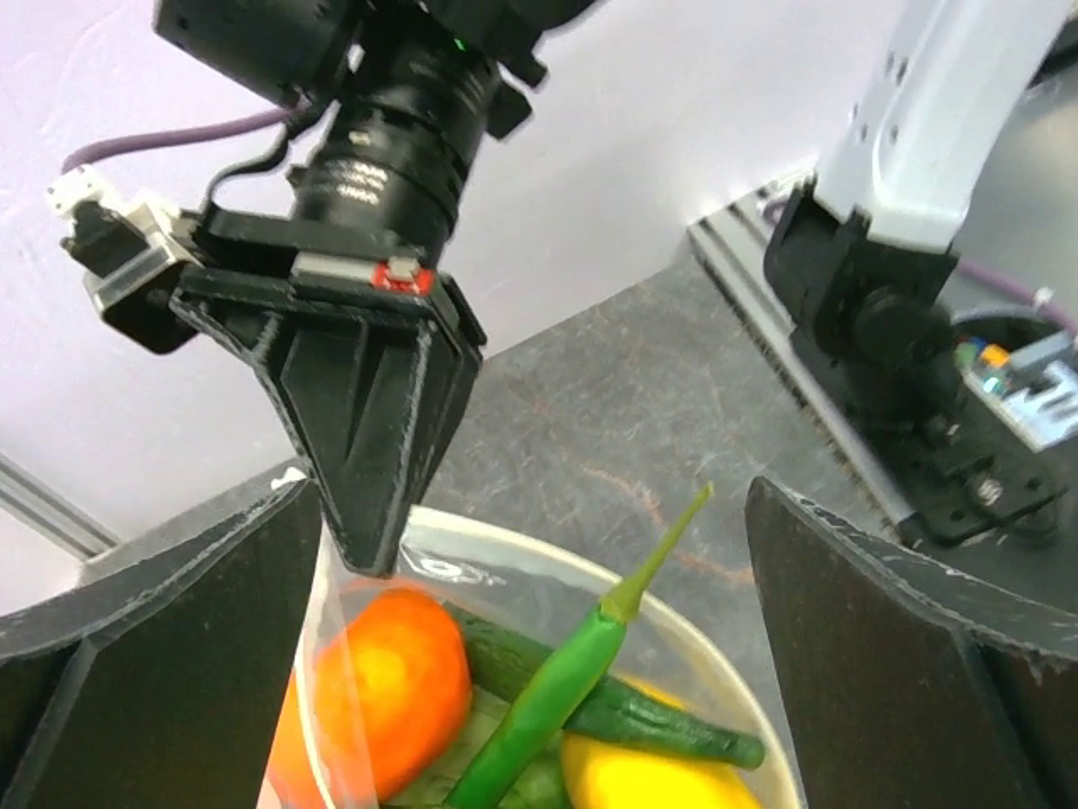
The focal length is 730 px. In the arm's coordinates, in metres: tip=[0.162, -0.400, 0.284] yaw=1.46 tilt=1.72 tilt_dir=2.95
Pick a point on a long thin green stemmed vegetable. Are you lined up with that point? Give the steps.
Long thin green stemmed vegetable: at (575, 669)
Going straight down, the gripper lands at: (723, 741)
Gap right in the image ≈ -0.030 m
Gap up in the image ≈ 0.012 m
Image right, in the arm's axes = (cos(yaw), sin(yaw)) = (cos(1.46), sin(1.46)) = (0.111, 0.994)
Image up, in the arm's axes = (-sin(yaw), cos(yaw)) = (-0.994, 0.111)
Move = gap right × image right + gap up × image up = -0.030 × (0.111, 0.994) + 0.012 × (-0.994, 0.111) = (-0.015, -0.028) m
Goal = tip + move = (0.162, -0.400) + (-0.015, -0.028) = (0.147, -0.428) m
Length of the move = √((-0.015)² + (-0.028)²) = 0.032 m
Lined up (within 0.02 m)? 0.032 ≥ 0.02, so no
